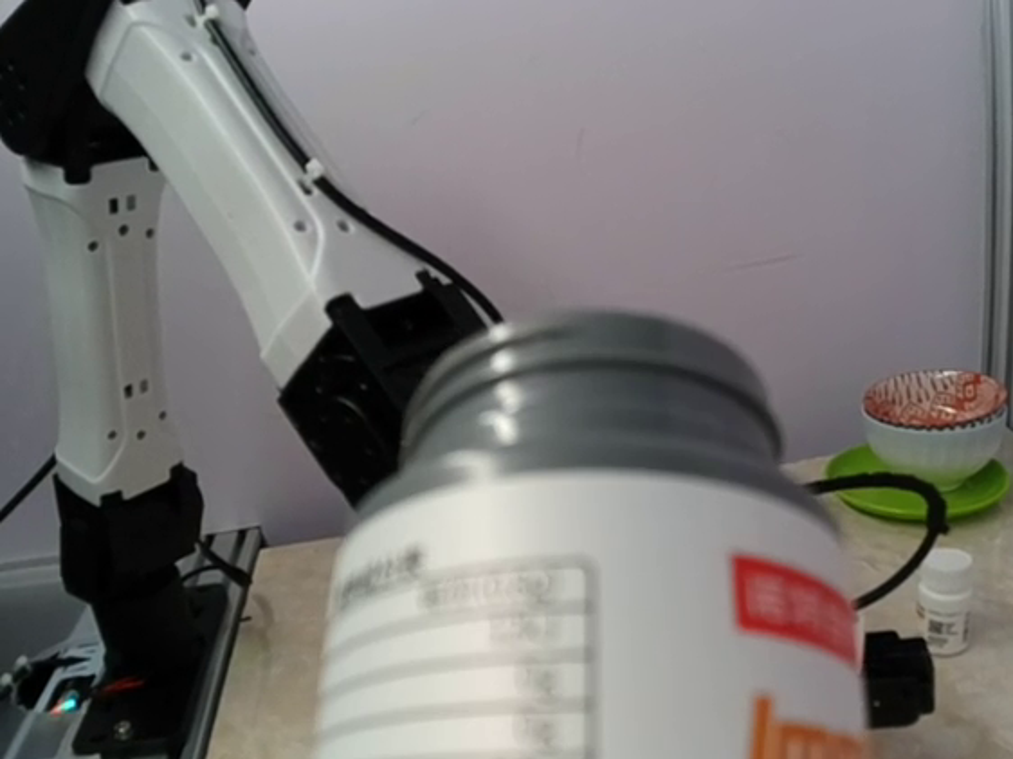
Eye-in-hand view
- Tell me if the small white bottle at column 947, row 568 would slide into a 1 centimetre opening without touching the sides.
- no
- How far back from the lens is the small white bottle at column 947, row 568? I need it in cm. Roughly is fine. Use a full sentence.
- From the lens, the small white bottle at column 947, row 568 is about 50 centimetres away.
